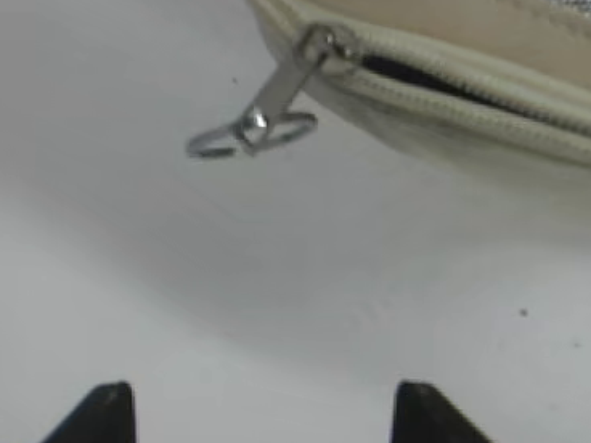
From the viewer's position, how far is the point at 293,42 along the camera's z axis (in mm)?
148

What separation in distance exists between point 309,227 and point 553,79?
0.533ft

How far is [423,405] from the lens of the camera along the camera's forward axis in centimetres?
10.8

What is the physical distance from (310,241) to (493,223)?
6.4 centimetres

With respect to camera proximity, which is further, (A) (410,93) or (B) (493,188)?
(B) (493,188)

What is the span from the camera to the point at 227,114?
29.8 cm

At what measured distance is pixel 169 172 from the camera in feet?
0.99

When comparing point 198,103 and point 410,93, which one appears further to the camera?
point 198,103

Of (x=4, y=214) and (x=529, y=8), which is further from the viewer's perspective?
(x=4, y=214)

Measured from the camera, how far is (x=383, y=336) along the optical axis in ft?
0.94

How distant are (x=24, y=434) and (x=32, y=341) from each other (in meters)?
0.04

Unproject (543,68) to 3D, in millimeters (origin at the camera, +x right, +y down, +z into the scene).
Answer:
(41, -26, 136)

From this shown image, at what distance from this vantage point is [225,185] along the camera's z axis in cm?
29.8

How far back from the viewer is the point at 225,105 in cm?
29.8

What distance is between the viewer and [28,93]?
31.5 centimetres

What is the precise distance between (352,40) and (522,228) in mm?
155

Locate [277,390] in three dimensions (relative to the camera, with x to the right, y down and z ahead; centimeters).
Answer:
(-0.7, 6.3, 29.4)

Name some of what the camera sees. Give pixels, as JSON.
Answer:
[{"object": "metal zipper pull ring", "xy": [249, 132]}]
